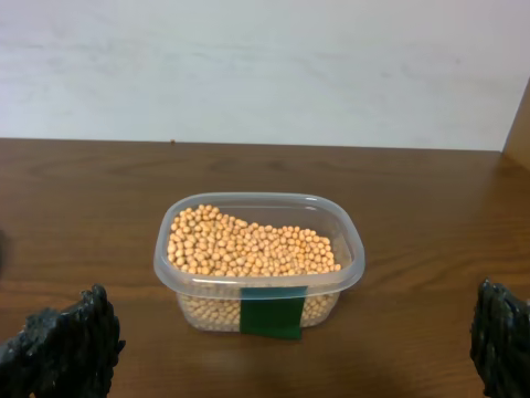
fingers to the green tape strip forward along the gripper's axis: 5.3 inches
L/R of the green tape strip w.r.t. gripper: left
